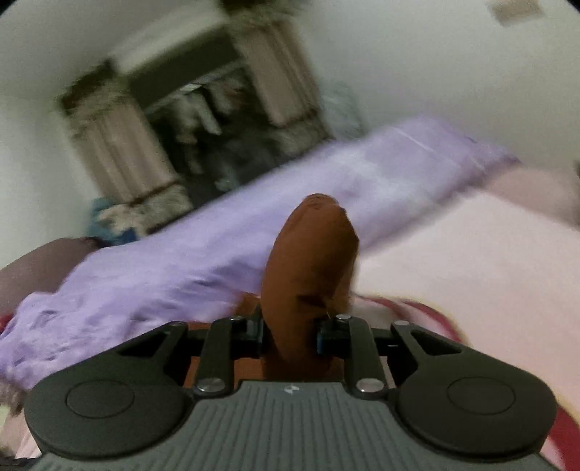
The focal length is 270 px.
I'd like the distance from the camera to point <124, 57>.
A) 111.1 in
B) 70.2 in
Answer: B
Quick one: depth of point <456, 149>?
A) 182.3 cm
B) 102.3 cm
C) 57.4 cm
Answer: C
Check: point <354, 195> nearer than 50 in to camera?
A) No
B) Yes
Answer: B
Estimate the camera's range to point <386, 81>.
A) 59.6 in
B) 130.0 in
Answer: A
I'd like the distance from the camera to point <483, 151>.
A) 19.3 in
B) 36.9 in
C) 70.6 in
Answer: A
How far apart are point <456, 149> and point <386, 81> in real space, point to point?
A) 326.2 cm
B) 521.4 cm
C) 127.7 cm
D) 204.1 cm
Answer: C
